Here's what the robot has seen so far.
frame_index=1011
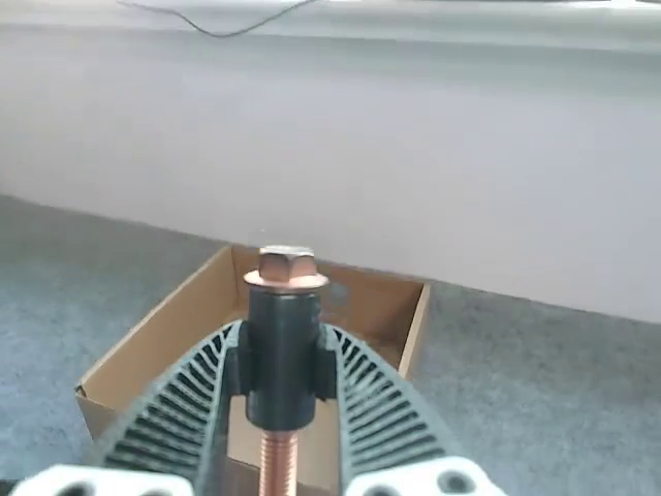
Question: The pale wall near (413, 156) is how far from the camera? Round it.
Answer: Around 0.43 metres.

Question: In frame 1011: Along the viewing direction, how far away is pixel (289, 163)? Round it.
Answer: Around 0.48 metres.

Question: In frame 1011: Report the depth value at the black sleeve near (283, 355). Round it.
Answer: Around 0.11 metres.

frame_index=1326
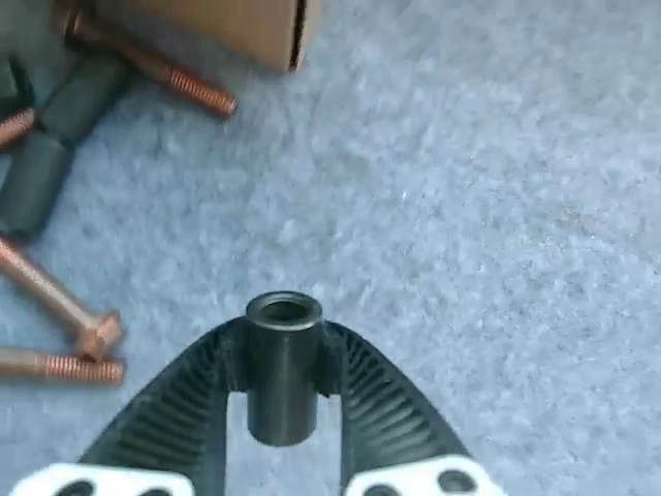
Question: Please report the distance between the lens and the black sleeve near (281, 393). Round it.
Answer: Around 0.11 metres.

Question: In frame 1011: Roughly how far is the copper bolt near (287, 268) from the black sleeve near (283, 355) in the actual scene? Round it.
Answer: Around 0.02 metres.

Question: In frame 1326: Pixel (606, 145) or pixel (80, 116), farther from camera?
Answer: Pixel (606, 145).

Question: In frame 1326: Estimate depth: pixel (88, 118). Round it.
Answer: Around 0.16 metres.

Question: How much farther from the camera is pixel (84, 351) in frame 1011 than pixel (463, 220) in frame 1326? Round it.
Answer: 0.21 metres.

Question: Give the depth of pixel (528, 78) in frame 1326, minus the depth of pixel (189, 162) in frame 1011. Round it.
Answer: -0.32 metres.

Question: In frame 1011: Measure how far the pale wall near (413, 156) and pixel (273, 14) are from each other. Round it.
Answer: Around 0.17 metres.

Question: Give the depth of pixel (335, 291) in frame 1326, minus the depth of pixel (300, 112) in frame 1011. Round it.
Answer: -0.27 metres.

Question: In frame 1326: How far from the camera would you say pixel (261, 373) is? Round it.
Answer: Around 0.11 metres.

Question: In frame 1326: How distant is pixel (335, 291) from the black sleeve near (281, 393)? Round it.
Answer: Around 0.07 metres.

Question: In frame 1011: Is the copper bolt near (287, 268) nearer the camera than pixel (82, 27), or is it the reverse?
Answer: The copper bolt near (287, 268).

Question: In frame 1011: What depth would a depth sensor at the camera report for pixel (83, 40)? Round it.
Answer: Around 0.50 metres.

